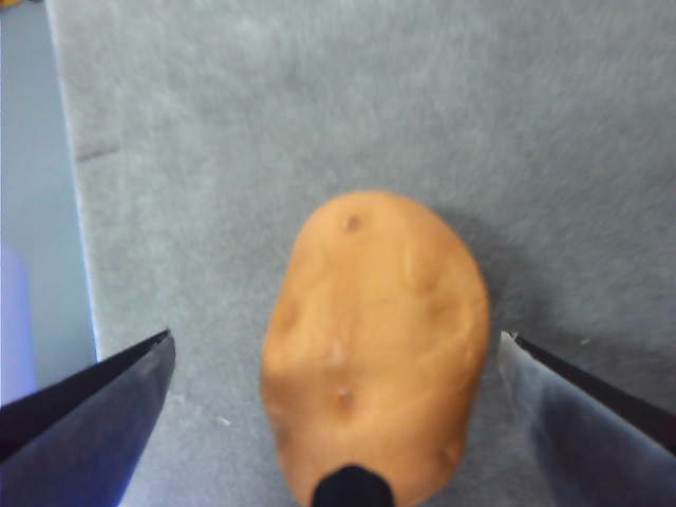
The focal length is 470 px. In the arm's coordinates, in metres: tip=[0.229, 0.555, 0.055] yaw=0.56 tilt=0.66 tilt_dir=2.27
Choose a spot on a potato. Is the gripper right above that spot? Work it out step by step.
Potato: at (374, 338)
Going straight down, the gripper lands at: (346, 343)
Error right in the picture ≈ 0.008 m
Error up in the picture ≈ 0.000 m
Picture right, in the arm's axes = (cos(yaw), sin(yaw)) = (cos(0.56), sin(0.56)) = (0.847, 0.531)
Picture up, in the arm's axes = (-sin(yaw), cos(yaw)) = (-0.531, 0.847)
Move = error right × picture right + error up × picture up = 0.008 × (0.847, 0.531) + 0.000 × (-0.531, 0.847) = (0.007, 0.004) m
Goal = tip + move = (0.229, 0.555) + (0.007, 0.004) = (0.236, 0.559) m
Length of the move = √(0.007² + 0.004²) = 0.008 m
Lined up (within 0.02 m)? 0.008 < 0.02, so yes
